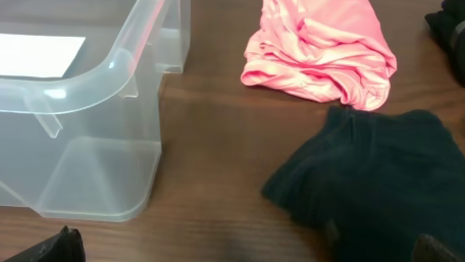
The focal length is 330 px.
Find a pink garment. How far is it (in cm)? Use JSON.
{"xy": [318, 54], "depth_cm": 32.2}
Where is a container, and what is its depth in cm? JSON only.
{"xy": [42, 144], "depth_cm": 15.6}
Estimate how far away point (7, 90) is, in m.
0.126
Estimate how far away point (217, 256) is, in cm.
22.1
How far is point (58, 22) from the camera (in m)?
0.386
